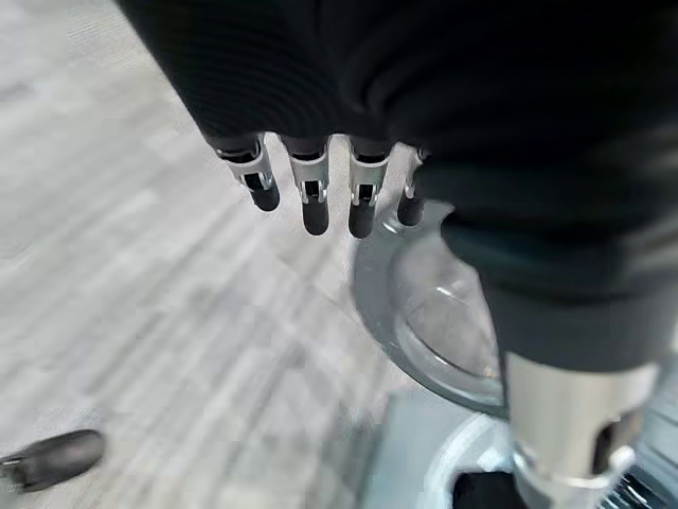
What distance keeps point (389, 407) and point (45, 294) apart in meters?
0.661

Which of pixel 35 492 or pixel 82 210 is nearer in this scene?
pixel 35 492

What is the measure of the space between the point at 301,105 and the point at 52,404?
580 mm

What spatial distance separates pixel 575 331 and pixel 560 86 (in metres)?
0.041

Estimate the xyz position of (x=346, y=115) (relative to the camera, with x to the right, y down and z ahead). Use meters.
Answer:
(0.000, -0.034, 0.072)

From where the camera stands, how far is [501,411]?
547mm

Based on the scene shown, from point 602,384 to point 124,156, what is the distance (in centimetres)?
75.0

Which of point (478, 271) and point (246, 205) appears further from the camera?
point (246, 205)

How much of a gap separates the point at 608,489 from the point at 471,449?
52.9 cm

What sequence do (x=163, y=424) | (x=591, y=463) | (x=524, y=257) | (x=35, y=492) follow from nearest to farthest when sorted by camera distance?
1. (x=524, y=257)
2. (x=591, y=463)
3. (x=35, y=492)
4. (x=163, y=424)

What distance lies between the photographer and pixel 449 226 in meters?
0.070

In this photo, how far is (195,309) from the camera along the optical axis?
60.1 centimetres

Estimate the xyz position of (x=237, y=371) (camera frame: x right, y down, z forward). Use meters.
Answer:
(-0.198, 0.181, 0.611)

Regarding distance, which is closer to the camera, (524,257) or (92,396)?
(524,257)

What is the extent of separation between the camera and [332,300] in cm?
80.5

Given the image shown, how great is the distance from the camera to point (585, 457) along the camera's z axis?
0.307 ft

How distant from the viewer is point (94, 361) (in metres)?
0.490

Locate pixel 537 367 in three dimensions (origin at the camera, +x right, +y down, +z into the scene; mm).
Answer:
(41, 20, 71)

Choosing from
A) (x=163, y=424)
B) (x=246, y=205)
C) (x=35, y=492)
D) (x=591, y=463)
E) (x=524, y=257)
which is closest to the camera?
(x=524, y=257)

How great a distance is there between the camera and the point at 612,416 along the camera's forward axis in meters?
0.078

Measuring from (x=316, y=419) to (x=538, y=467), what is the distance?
63.2 cm

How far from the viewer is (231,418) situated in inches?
22.78

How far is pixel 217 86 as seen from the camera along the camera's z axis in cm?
6.7
